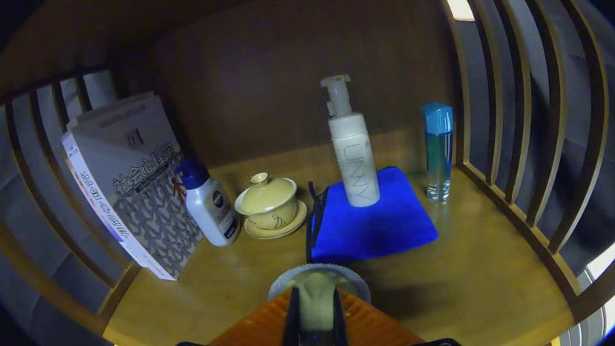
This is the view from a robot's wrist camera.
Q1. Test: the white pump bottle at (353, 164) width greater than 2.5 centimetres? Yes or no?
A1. Yes.

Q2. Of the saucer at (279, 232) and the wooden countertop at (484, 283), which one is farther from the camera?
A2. It's the saucer.

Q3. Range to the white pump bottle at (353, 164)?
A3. Close to 28.1 centimetres.

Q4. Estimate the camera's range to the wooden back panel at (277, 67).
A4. I'd say 29.5 centimetres.

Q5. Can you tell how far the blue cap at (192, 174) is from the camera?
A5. About 26.5 centimetres from the camera.

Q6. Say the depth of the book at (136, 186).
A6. The camera is 23.4 centimetres from the book at (136, 186).

